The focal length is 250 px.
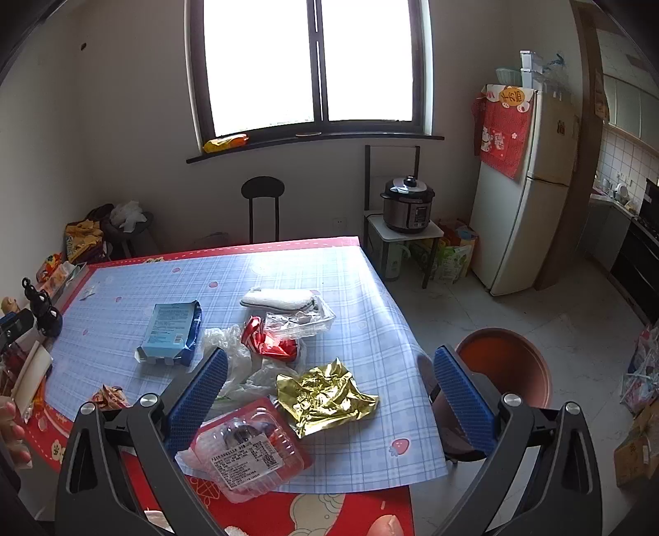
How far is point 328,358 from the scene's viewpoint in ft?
1.436

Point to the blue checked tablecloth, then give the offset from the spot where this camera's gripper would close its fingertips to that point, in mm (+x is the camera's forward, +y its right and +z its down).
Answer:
[313, 268], offset (521, -38, -51)

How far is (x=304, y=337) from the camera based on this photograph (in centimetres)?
47.7

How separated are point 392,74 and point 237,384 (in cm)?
179.2

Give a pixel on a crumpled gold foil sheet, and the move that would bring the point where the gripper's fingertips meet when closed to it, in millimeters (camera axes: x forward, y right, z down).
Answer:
(321, 396), offset (224, -11, 148)

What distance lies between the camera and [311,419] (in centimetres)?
30.7

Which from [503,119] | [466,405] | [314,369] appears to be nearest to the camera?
[466,405]

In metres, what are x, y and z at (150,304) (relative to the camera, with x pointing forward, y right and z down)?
(0.568, -0.488, 0.083)

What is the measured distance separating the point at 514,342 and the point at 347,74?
1588 millimetres

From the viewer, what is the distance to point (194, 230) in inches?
57.73

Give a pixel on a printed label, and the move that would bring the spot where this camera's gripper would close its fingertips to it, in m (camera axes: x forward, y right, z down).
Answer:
[247, 450], offset (0.110, -0.098, 0.174)

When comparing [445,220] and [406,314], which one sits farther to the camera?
[445,220]

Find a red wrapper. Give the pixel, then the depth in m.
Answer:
(272, 342), 0.407 m

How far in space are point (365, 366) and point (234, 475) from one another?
27.2 centimetres

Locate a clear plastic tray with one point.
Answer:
(299,322)

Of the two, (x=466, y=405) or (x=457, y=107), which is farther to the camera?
(x=457, y=107)

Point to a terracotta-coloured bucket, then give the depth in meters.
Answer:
(507,367), 0.476 meters

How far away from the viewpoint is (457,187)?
5.234 ft

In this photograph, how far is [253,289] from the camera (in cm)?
54.8

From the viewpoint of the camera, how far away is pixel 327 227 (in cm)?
166.9

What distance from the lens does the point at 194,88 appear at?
1017mm

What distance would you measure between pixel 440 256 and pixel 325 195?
32.83 inches

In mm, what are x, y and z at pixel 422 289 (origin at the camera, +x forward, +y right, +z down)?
(1618, 630, 100)
